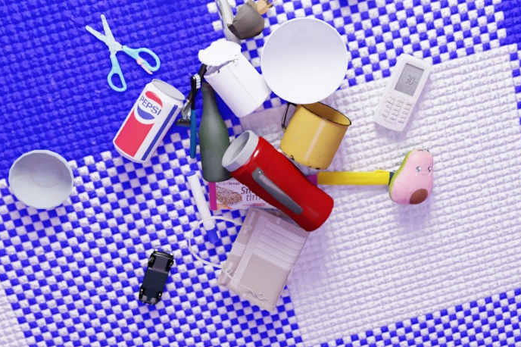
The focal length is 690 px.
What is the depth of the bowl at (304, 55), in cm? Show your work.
Edges: (260, 60), (348, 60)
True size ≈ 14.9 cm
Size in the image = 348 − 260 = 88 px
Depth = focal length × true size ÷ size in the image = 690 × 14.9 ÷ 88 = 116.8 cm
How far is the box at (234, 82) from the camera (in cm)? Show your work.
Edges: (209, 45), (257, 109)
True size ≈ 13.3 cm
Size in the image = √((257 − 209)² + (109 − 45)²) = 80 px
Depth = focal length × true size ÷ size in the image = 690 × 13.3 ÷ 80 = 114.7 cm
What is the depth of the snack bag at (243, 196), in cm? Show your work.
Edges: (210, 208), (273, 207)
True size ≈ 11.5 cm
Size in the image = √((273 − 210)² + (208 − 207)²) = 63 px
Depth = focal length × true size ÷ size in the image = 690 × 11.5 ÷ 63 = 126.0 cm
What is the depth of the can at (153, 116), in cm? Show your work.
Edges: (171, 85), (126, 158)
True size ≈ 14.7 cm
Size in the image = √((171 − 126)² + (158 − 85)²) = 86 px
Depth = focal length × true size ÷ size in the image = 690 × 14.7 ÷ 86 = 117.9 cm
